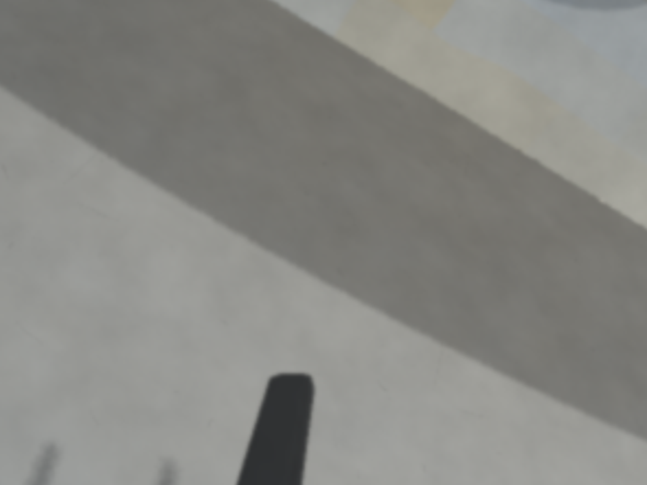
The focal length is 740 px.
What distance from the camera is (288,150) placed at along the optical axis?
2.818ft

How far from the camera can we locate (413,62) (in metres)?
0.394

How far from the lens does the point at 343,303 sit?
728 millimetres

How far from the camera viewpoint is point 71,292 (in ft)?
1.922

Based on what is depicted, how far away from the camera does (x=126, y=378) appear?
559mm

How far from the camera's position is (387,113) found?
40.51 inches
